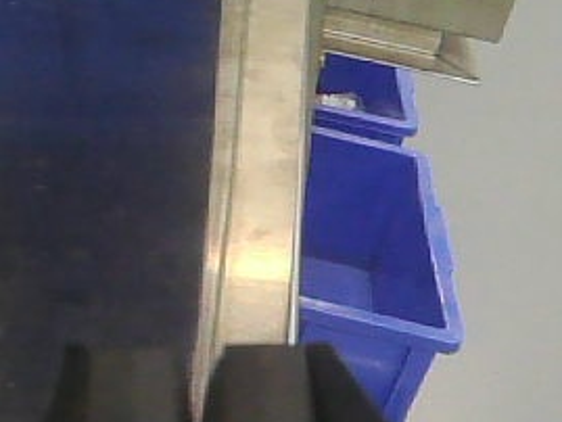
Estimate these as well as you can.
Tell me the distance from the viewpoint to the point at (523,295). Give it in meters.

Approximately 1.623 m.

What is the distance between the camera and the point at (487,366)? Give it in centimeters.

Approximately 151.4 cm.

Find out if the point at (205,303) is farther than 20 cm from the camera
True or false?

True.

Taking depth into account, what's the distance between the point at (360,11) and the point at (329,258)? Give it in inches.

Approximately 32.1 in.

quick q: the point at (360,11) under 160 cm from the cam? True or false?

True.

